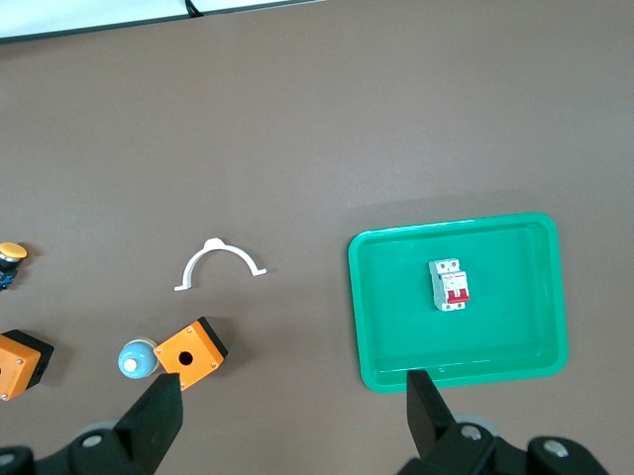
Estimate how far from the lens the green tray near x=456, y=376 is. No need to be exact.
61 centimetres
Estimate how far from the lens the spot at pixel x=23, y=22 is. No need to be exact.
61 centimetres
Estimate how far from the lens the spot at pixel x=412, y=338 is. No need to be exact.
63 centimetres
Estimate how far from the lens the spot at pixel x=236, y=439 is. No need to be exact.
64 centimetres
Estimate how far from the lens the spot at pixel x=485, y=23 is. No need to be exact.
62 centimetres
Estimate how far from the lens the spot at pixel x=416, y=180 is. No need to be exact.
63 centimetres
